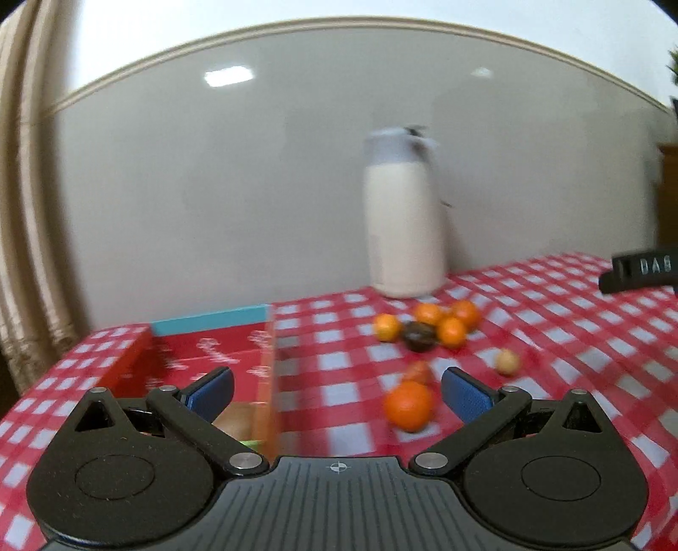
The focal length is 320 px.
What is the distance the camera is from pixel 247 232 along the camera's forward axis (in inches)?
22.17

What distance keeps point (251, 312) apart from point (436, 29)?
66.6 cm

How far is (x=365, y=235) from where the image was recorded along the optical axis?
0.588 meters

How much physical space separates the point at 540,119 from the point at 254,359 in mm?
774

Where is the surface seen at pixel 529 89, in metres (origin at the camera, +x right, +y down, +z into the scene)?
(0.448, -0.476, 0.524)

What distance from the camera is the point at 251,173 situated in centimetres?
53.3

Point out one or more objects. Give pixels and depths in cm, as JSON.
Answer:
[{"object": "red box", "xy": [211, 352], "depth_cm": 37.4}, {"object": "tall cream jug", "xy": [404, 216], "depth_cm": 44.5}, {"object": "brown fruit", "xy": [419, 337], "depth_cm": 32.8}, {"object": "large orange", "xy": [408, 406], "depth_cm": 21.3}, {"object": "pale round fruit", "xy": [506, 361], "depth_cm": 25.4}]

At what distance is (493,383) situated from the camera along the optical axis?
255 millimetres

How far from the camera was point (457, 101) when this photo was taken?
1.726 feet

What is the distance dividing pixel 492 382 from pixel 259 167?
1.643 ft

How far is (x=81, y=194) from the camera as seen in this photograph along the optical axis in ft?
1.601

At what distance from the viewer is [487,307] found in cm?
39.3

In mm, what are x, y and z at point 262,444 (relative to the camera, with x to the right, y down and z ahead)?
(-41, 83, 157)

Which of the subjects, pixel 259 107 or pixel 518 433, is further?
pixel 259 107

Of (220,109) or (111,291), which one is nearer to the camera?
(220,109)

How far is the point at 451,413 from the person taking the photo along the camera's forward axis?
0.757 ft

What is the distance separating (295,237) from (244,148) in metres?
0.195

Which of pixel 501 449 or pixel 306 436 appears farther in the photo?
pixel 306 436
